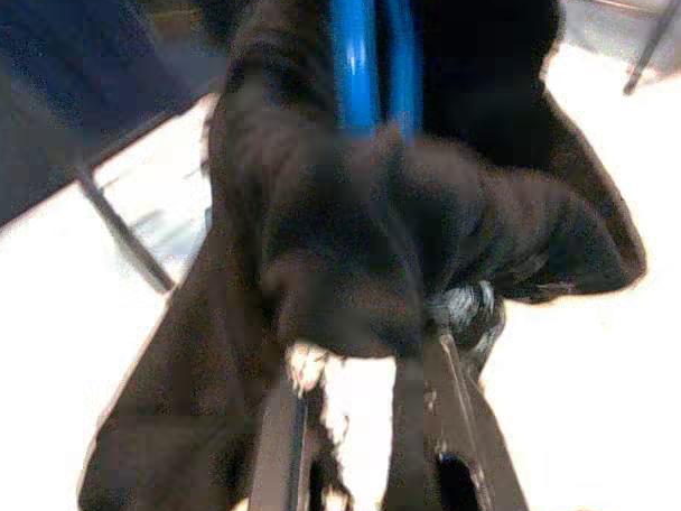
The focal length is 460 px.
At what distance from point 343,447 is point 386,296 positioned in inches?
0.90

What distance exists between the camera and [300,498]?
2.42 inches

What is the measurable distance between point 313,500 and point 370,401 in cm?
1.6

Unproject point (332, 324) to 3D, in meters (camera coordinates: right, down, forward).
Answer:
(-0.001, 0.010, 0.069)

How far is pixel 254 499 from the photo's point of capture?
0.205 ft

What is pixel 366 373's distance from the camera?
0.068m

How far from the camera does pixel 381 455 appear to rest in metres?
0.065

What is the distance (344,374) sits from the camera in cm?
6.8

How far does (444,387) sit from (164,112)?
2.764 ft

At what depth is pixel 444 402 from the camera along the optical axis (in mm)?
68

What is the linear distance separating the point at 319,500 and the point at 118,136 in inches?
34.10

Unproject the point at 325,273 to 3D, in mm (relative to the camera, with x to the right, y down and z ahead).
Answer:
(-2, 3, 69)

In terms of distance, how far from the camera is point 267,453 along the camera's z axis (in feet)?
0.212

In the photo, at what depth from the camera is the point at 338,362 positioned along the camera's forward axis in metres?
0.069

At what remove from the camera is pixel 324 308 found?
0.069 m

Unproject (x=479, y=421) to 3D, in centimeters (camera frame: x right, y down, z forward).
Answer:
(2.1, 2.5, 6.8)
